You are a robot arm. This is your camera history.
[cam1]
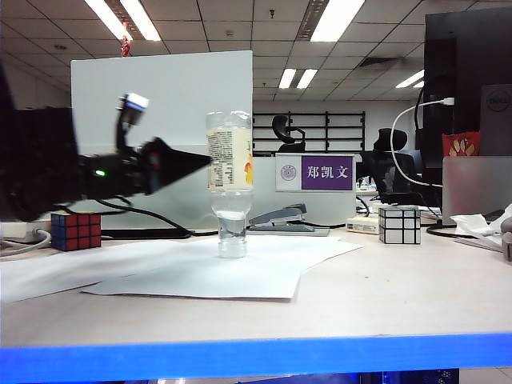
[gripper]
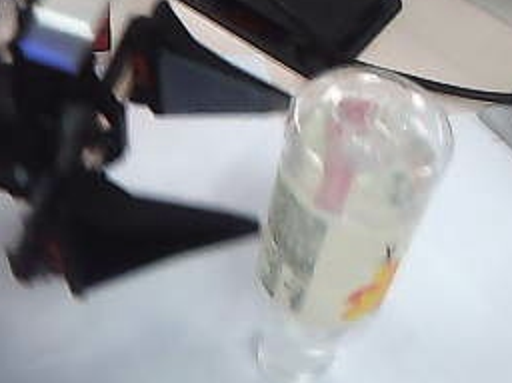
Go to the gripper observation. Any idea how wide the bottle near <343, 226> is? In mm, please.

59

